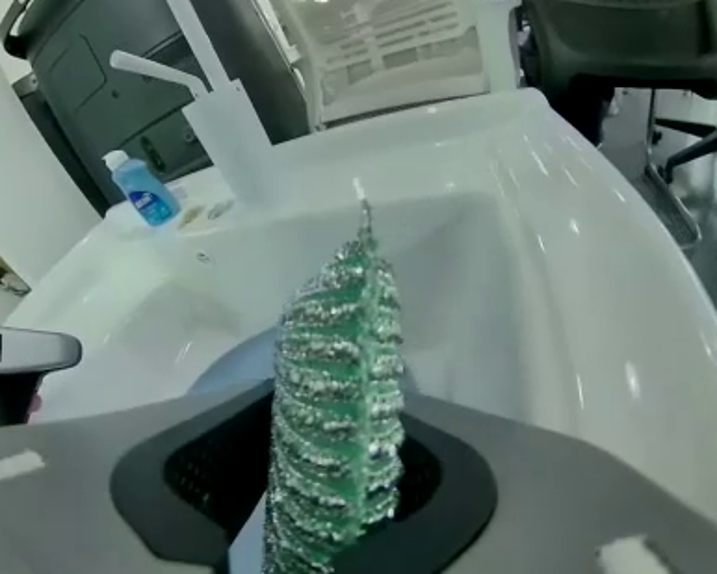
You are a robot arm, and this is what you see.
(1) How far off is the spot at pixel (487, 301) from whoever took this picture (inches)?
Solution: Seen from the camera, the spot at pixel (487, 301) lies at a depth of 7.6 in.
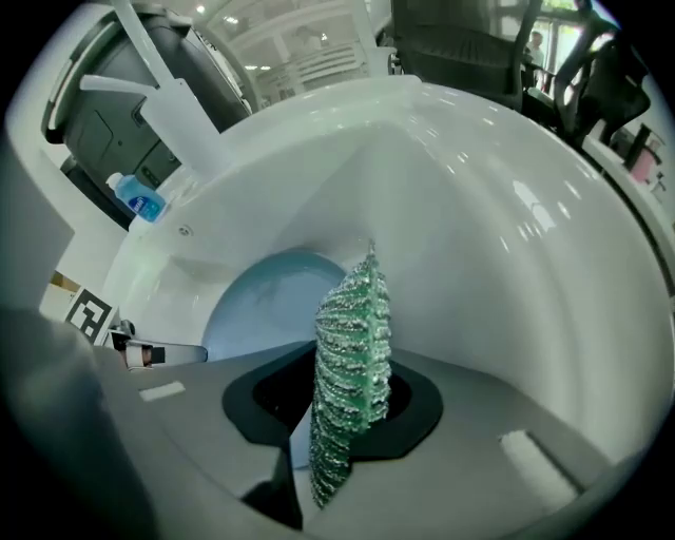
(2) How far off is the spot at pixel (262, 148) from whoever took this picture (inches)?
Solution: Seen from the camera, the spot at pixel (262, 148) lies at a depth of 4.9 in.
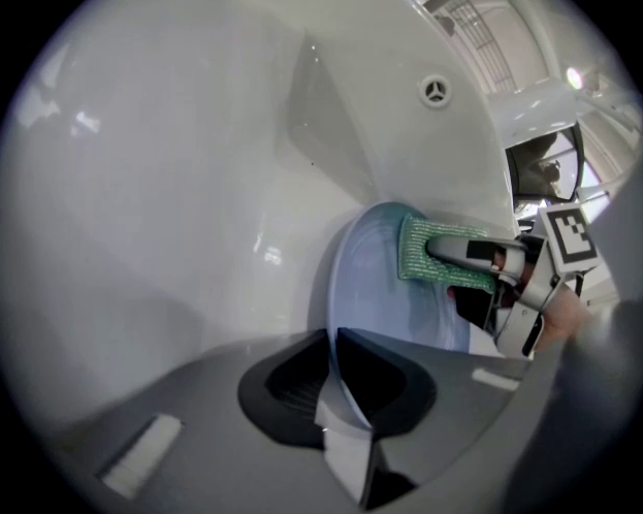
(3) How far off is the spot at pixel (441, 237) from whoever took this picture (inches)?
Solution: Seen from the camera, the spot at pixel (441, 237) lies at a depth of 5.8 in.
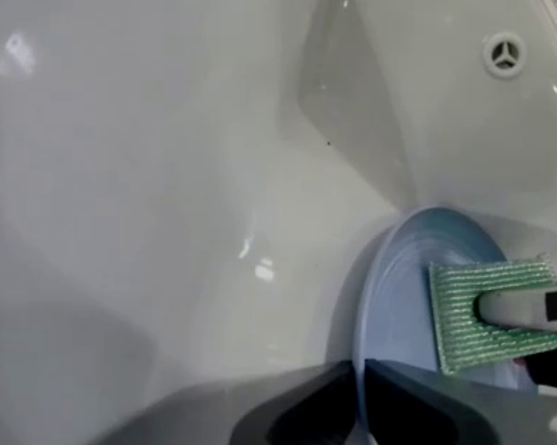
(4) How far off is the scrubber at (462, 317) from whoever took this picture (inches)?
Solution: Seen from the camera, the scrubber at (462, 317) lies at a depth of 4.0 in.
